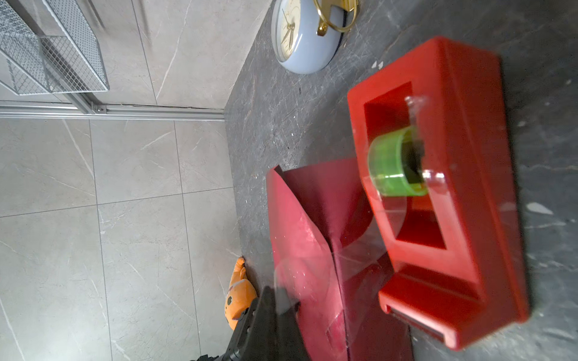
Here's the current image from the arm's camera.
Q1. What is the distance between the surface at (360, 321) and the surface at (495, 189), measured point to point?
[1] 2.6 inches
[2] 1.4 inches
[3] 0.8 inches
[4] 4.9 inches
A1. [4] 4.9 inches

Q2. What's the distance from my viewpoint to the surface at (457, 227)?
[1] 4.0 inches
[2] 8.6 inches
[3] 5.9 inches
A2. [1] 4.0 inches

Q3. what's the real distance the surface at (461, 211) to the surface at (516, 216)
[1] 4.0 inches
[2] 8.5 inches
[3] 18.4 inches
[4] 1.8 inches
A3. [4] 1.8 inches

